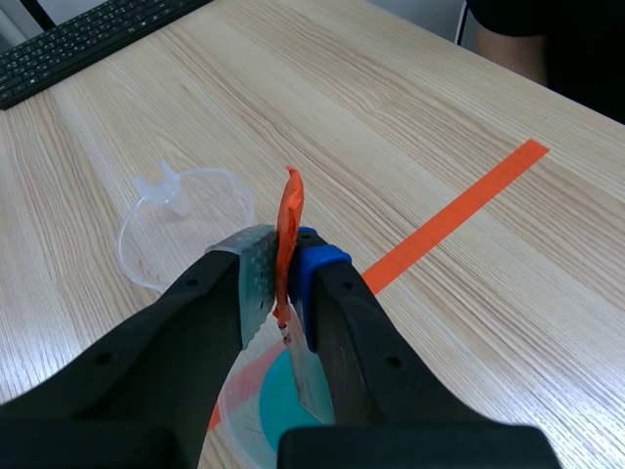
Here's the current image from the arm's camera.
Behind the point at (239, 410), at a greater camera distance, sits the point at (69, 79), by 262 millimetres.
Seen from the camera, the point at (248, 168) lies at a depth of 385 millimetres.
From where the picture was taken, the point at (244, 331) is about 108 millimetres away.
